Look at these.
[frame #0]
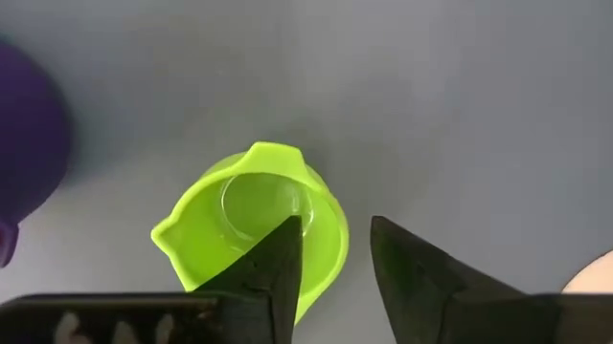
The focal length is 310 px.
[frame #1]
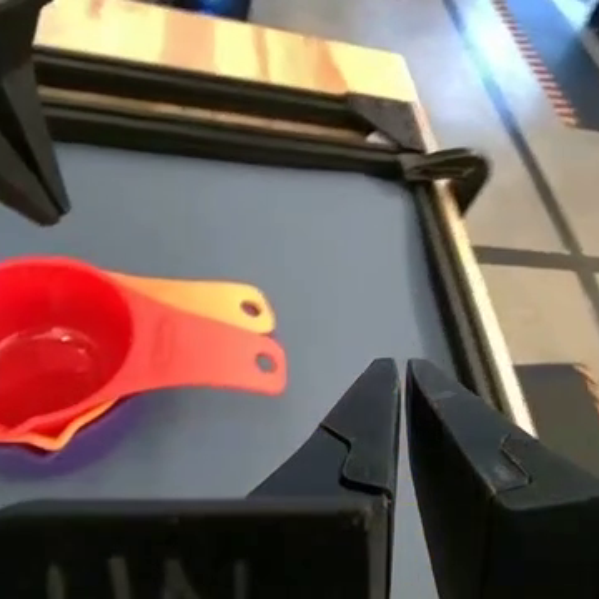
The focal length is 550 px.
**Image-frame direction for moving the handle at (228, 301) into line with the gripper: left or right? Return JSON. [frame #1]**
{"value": "right"}

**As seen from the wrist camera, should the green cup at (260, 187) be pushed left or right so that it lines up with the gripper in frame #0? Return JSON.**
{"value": "right"}

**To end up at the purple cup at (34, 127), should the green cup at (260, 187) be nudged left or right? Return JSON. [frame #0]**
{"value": "left"}

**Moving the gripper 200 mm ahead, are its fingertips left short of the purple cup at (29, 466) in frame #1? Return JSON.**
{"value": false}

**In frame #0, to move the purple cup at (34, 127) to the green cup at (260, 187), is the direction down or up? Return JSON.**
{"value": "down"}

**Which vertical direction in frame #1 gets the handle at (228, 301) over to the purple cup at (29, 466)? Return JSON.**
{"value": "down"}

